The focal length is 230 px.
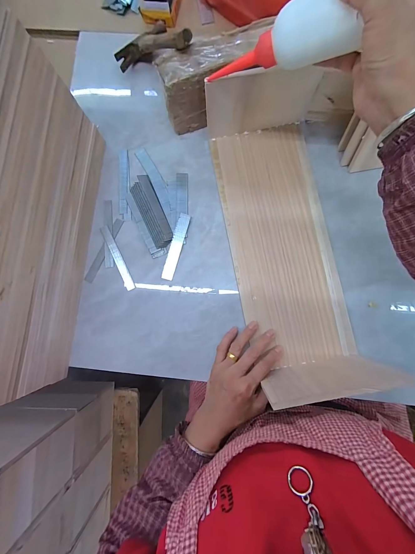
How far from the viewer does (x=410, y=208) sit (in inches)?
8.27

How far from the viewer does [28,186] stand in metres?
0.269

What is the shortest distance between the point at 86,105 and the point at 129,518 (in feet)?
2.072

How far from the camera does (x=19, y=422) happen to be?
1.557 feet

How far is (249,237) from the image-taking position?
0.379 meters

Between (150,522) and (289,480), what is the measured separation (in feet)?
0.643

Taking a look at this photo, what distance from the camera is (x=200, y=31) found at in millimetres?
430

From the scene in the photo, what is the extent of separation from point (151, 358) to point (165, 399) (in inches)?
32.34

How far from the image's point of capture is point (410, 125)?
191 mm

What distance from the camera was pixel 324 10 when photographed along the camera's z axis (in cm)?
21.0

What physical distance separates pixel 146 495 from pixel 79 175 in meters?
0.440

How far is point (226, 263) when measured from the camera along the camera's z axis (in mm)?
383

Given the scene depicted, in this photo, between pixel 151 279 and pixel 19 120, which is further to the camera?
pixel 151 279

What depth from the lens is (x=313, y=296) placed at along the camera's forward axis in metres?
0.365

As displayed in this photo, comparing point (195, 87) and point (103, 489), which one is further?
point (103, 489)

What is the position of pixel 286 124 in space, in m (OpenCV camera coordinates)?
(0.132, -0.254, 0.392)

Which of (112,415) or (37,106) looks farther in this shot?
(112,415)

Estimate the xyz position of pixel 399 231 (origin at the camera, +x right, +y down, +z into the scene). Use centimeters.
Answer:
(18.7, -4.4, 22.9)

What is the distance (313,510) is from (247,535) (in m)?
0.056

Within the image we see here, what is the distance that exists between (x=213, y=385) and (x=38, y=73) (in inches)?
17.54

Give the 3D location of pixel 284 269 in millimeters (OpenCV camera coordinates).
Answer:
(122, -12, 370)

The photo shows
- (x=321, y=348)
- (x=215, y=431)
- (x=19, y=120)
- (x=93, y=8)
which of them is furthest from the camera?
(x=93, y=8)

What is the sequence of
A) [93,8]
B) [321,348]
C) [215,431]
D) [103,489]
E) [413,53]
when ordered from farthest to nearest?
1. [103,489]
2. [93,8]
3. [321,348]
4. [215,431]
5. [413,53]
